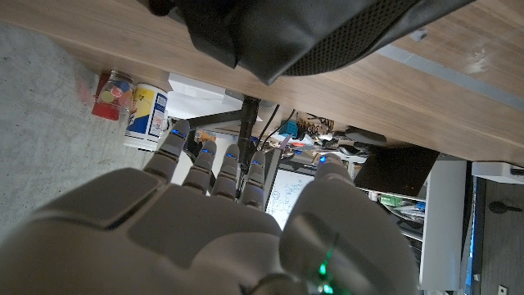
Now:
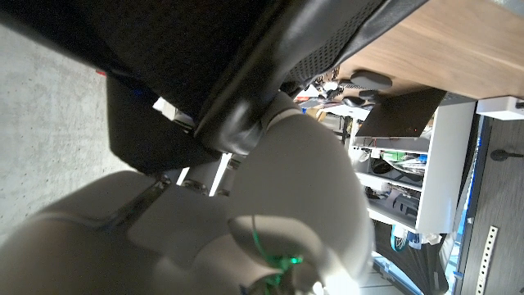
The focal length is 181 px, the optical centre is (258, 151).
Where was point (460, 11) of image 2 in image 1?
[449, 97]
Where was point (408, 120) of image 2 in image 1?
[404, 177]
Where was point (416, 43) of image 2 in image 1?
[408, 116]
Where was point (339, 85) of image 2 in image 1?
[334, 137]
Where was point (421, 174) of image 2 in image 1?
[420, 222]
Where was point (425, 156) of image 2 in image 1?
[423, 204]
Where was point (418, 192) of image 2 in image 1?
[419, 242]
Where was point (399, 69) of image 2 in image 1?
[393, 132]
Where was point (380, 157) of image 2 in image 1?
[377, 200]
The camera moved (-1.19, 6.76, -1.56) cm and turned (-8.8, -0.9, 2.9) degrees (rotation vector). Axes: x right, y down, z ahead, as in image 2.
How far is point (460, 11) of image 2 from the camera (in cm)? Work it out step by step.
Match in image 1: (449, 97)
Lens distortion: small, but non-square pixels can throw off triangulation
Depth by eye ≈ 30.0 cm
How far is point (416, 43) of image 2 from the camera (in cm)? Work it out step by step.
Match in image 1: (408, 116)
Lens distortion: small, but non-square pixels can throw off triangulation
Depth by eye ≈ 39.3 cm
